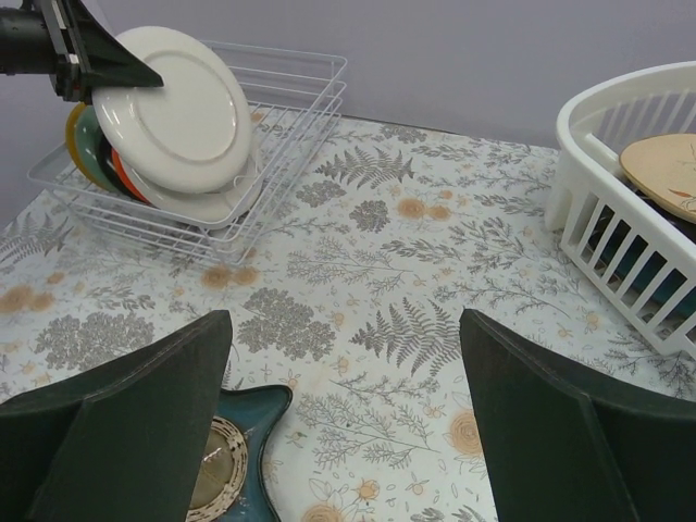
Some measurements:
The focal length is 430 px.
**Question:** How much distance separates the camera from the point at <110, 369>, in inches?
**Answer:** ~3.6 in

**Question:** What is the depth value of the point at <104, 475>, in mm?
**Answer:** ~74 mm

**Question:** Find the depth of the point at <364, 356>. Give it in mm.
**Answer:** ~491 mm

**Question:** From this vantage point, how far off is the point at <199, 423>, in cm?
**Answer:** ~11.8 cm

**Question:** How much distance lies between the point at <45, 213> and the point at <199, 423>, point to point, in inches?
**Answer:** ~28.2 in

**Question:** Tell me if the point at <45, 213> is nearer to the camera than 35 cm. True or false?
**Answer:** false

